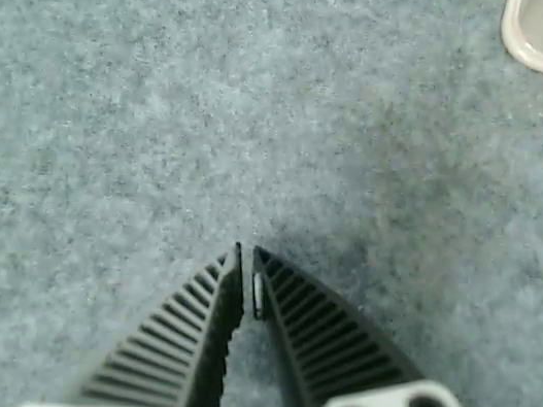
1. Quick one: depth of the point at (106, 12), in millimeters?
158 millimeters.
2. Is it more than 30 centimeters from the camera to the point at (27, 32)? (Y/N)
N.
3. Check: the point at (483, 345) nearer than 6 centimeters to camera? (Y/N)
N.
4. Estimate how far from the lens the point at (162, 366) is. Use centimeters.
8.7 centimeters.
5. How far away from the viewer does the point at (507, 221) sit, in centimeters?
15.6 centimeters.
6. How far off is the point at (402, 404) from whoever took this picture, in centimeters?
7.5 centimeters.
